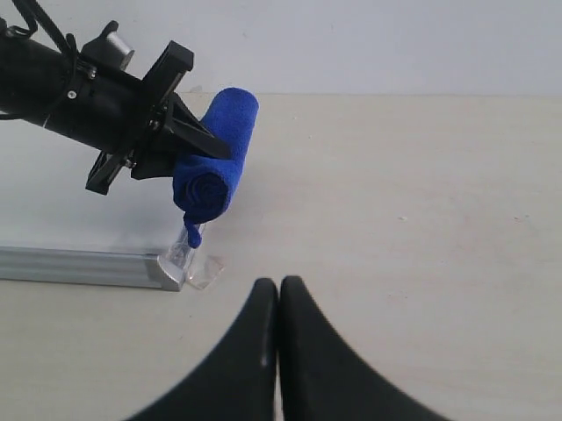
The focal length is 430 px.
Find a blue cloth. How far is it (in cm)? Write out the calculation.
Pixel: (205, 181)
Endpoints: (184, 154), (239, 178)
Apparent size = √((239 - 184)² + (178 - 154)²) = 60 px
Real size ≈ 4.7 cm
Distance = focal length · real size / apparent size = 430 · 4.7 / 60 = 33.7 cm
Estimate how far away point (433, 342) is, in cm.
31.2
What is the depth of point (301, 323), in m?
0.091
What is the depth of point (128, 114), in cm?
30.9
